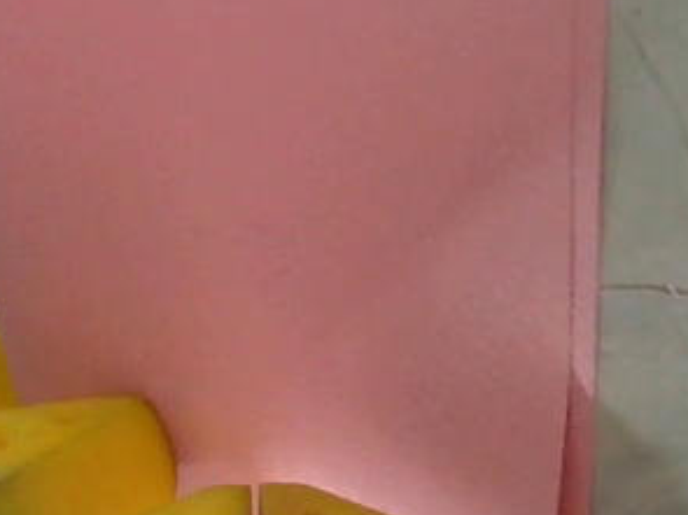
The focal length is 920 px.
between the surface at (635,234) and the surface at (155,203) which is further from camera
the surface at (155,203)
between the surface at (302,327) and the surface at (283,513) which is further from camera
the surface at (302,327)
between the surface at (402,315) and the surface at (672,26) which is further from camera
the surface at (402,315)
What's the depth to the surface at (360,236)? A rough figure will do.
97 millimeters
